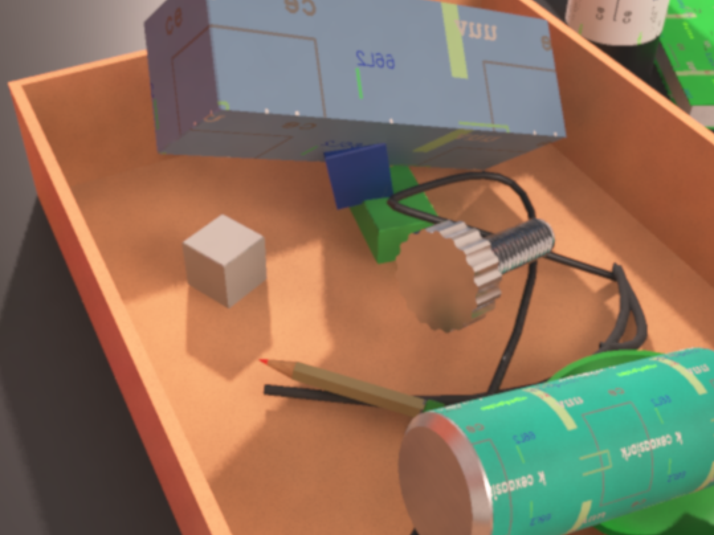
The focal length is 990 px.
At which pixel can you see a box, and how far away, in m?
[345, 73], 0.450 m

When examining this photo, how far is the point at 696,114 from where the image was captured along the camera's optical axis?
0.622 m

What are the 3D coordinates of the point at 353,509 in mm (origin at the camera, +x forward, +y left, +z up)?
(412, 2, -101)

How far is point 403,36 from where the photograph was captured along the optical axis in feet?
1.561

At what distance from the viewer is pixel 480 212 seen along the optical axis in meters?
0.560

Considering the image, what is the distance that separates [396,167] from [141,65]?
0.153 metres

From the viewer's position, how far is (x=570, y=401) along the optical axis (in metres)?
0.346

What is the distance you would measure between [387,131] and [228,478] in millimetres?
178

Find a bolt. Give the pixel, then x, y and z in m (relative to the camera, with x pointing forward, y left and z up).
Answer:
[464,269], at (0.427, -0.046, -0.001)

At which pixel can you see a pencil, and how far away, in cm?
[353, 388], 43.8 cm

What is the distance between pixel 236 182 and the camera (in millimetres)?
579

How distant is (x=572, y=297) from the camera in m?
0.509

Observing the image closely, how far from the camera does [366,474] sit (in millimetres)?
425

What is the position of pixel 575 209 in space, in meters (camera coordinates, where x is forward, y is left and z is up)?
(0.562, -0.122, 0.032)

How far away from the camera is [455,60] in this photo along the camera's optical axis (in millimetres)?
493
